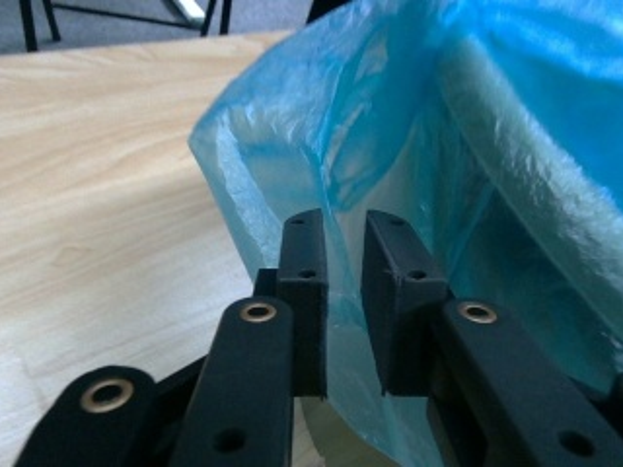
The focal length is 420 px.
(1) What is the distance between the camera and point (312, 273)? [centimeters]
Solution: 8.1
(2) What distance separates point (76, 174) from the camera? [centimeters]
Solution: 27.6
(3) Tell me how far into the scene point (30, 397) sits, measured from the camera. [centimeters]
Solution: 19.4
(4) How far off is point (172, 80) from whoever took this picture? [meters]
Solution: 0.363
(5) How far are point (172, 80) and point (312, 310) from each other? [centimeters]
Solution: 34.2
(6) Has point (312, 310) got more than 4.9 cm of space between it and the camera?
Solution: yes
